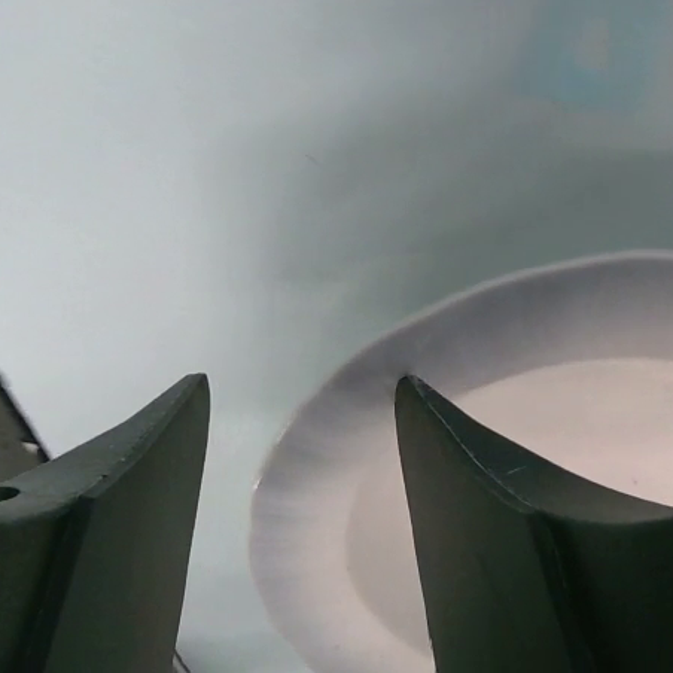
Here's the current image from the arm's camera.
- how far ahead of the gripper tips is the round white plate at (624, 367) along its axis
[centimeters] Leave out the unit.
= 0.9
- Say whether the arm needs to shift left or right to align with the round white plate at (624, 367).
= right
